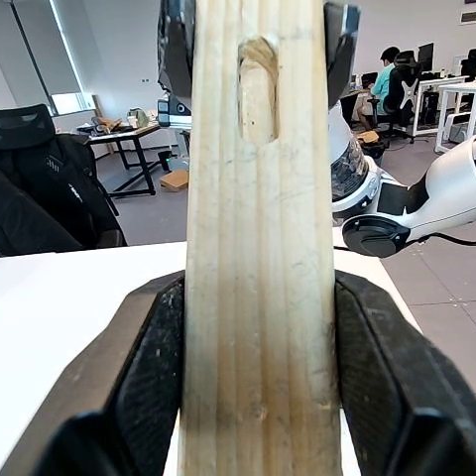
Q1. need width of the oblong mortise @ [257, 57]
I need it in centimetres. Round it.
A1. About 1 cm, judging by the image.

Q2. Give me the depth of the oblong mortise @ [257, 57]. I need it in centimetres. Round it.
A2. Somewhere near 10 cm.

